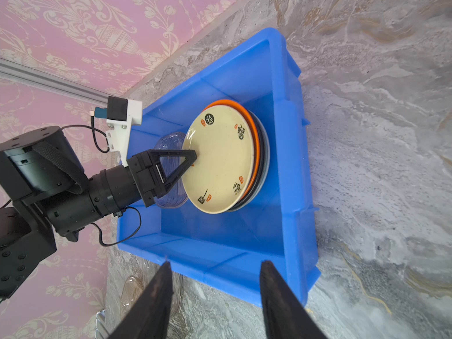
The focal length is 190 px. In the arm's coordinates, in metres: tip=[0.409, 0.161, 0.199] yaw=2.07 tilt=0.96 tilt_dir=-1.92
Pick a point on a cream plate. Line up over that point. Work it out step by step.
Cream plate: at (216, 179)
Where the gripper would land: (289, 246)
Gap right in the image ≈ -0.136 m
Gap up in the image ≈ 0.066 m
Image right, in the arm's axes = (cos(yaw), sin(yaw)) = (cos(2.07), sin(2.07)) = (-0.479, 0.878)
Image up, in the arm's axes = (-sin(yaw), cos(yaw)) = (-0.878, -0.479)
Move = gap right * image right + gap up * image up = -0.136 * (-0.479, 0.878) + 0.066 * (-0.878, -0.479) = (0.007, -0.151) m
New position = tip + move = (0.409, 0.161) + (0.007, -0.151) = (0.416, 0.010) m
Length of the move = sqrt(0.007^2 + (-0.151)^2) = 0.151 m
Already lined up (within 0.02 m)? 0.151 >= 0.02, so no
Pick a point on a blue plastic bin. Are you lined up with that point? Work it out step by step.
Blue plastic bin: at (216, 249)
Where the gripper would land: (289, 246)
Gap right in the image ≈ -0.150 m
Gap up in the image ≈ -0.034 m
Image right, in the arm's axes = (cos(yaw), sin(yaw)) = (cos(2.07), sin(2.07)) = (-0.479, 0.878)
Image up, in the arm's axes = (-sin(yaw), cos(yaw)) = (-0.878, -0.479)
Move = gap right * image right + gap up * image up = -0.150 * (-0.479, 0.878) + (-0.034) * (-0.878, -0.479) = (0.102, -0.115) m
New position = tip + move = (0.409, 0.161) + (0.102, -0.115) = (0.511, 0.046) m
Length of the move = sqrt(0.102^2 + (-0.115)^2) = 0.154 m
Lined up (within 0.02 m)? 0.154 >= 0.02, so no
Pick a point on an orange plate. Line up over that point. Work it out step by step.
Orange plate: at (224, 102)
Where the gripper would land: (289, 246)
Gap right in the image ≈ -0.103 m
Gap up in the image ≈ 0.169 m
Image right, in the arm's axes = (cos(yaw), sin(yaw)) = (cos(2.07), sin(2.07)) = (-0.479, 0.878)
Image up, in the arm's axes = (-sin(yaw), cos(yaw)) = (-0.878, -0.479)
Move = gap right * image right + gap up * image up = -0.103 * (-0.479, 0.878) + 0.169 * (-0.878, -0.479) = (-0.099, -0.171) m
New position = tip + move = (0.409, 0.161) + (-0.099, -0.171) = (0.310, -0.010) m
Length of the move = sqrt((-0.099)^2 + (-0.171)^2) = 0.198 m
Already lined up (within 0.02 m)? 0.198 >= 0.02, so no
